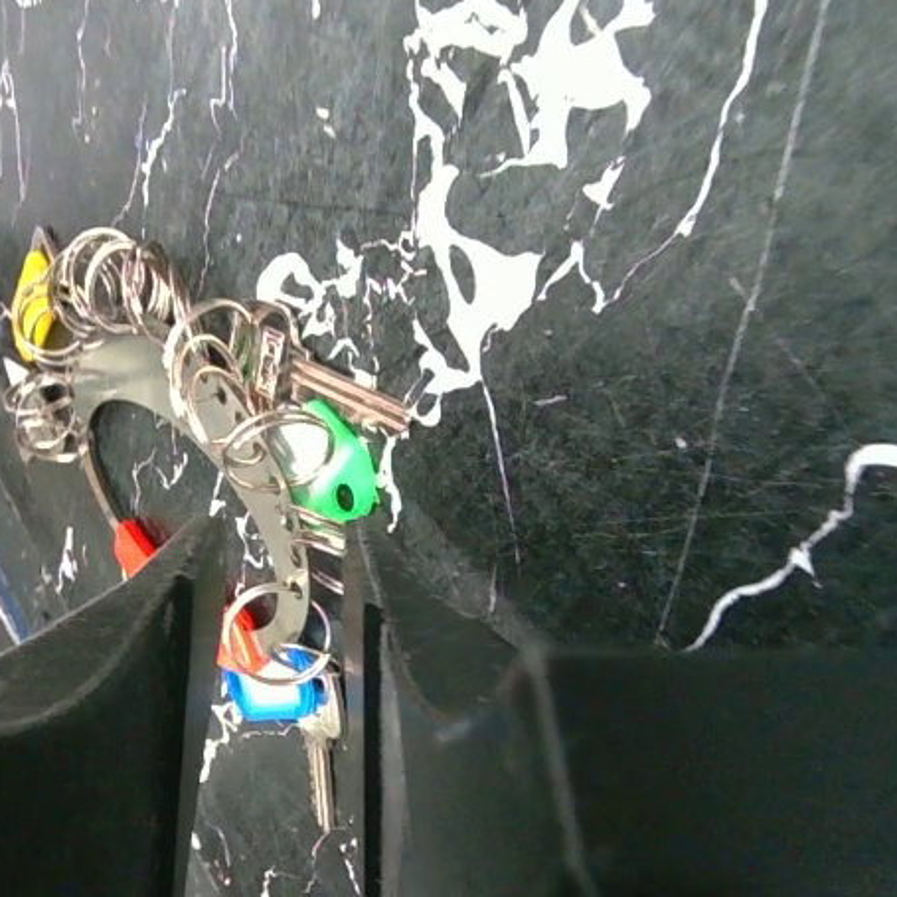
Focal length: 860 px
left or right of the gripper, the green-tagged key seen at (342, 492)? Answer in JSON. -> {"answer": "right"}
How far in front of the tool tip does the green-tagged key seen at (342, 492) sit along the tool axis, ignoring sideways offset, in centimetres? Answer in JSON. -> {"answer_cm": 2.0}
